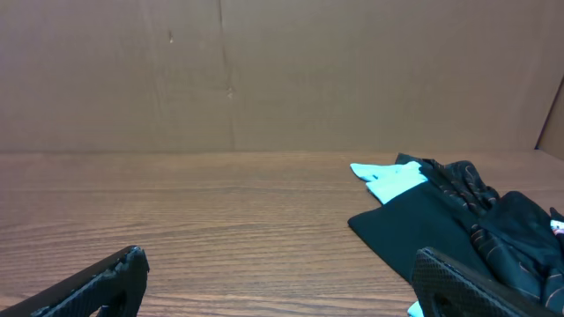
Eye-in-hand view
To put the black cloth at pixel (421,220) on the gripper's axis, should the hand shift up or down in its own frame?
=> down
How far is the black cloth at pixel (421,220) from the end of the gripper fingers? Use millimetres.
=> 344
